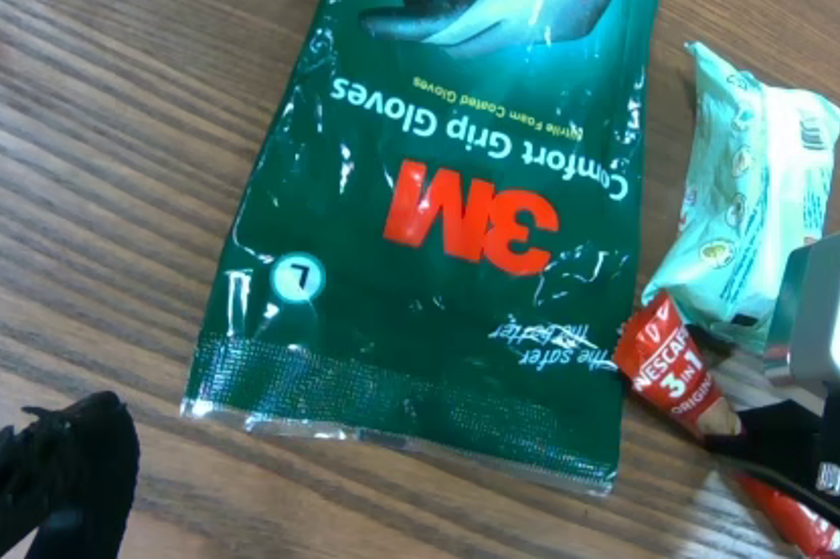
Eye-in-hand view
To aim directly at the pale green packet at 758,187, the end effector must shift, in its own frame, down.
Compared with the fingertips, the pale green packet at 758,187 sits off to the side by 9.6 centimeters to the right.
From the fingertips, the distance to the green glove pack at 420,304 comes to 12.0 centimeters.
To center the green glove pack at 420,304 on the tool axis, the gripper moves 2.7 centimeters to the left and 5.2 centimeters down.
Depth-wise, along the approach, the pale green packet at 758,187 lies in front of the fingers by 15.3 centimeters.
